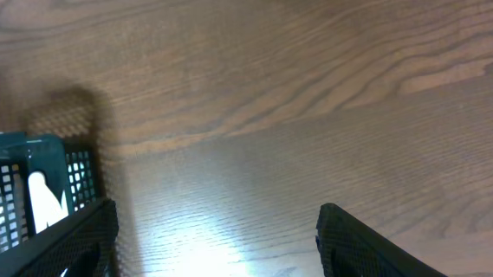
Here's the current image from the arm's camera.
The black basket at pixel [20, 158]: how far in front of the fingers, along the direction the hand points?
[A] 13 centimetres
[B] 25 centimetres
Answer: B
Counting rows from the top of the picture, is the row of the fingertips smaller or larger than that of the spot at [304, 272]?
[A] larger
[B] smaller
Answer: B
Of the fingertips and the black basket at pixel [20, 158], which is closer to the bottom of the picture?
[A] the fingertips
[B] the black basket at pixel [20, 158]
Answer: A
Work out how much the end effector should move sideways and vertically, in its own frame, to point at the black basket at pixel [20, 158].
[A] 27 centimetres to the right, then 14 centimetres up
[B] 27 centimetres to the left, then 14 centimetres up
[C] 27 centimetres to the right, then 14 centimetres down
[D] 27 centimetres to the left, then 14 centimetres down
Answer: D
